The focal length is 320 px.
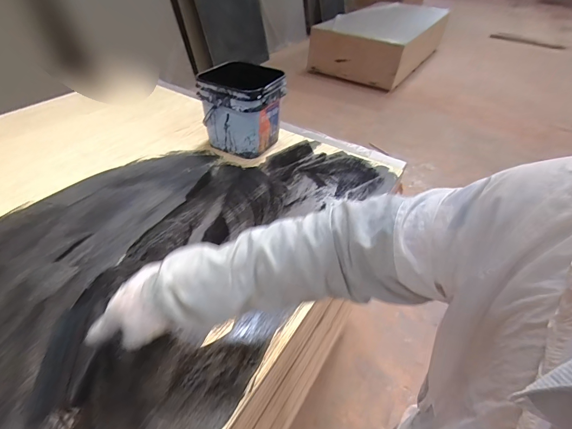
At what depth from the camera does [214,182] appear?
0.840 m

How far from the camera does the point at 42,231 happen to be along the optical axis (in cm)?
68.0

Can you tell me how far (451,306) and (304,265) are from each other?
0.167m

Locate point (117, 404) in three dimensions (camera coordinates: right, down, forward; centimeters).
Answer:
(-23.6, 26.7, 44.9)

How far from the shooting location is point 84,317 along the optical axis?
1.766 ft

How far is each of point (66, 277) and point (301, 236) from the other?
47.9cm

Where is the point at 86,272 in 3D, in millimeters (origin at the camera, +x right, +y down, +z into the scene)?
(-378, 110, 610)

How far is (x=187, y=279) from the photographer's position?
1.300ft

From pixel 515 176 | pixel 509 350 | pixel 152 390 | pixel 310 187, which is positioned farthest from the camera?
pixel 310 187

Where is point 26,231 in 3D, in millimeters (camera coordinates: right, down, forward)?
(-544, 36, 673)

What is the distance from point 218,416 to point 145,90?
233.2 centimetres

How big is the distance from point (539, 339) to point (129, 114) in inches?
45.86

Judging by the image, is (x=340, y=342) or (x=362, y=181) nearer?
(x=362, y=181)

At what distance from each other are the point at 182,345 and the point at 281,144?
2.217ft

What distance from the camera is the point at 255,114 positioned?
83.2cm

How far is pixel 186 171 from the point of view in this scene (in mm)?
868

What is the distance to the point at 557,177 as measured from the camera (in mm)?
249

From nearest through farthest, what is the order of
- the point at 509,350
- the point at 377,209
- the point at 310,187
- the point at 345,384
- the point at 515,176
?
the point at 509,350
the point at 515,176
the point at 377,209
the point at 310,187
the point at 345,384

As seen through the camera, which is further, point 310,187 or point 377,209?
point 310,187

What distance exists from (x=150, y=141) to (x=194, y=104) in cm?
24.9

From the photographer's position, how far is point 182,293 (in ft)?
1.293

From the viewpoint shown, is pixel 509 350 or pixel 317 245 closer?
pixel 509 350

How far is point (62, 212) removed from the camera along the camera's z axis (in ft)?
2.374
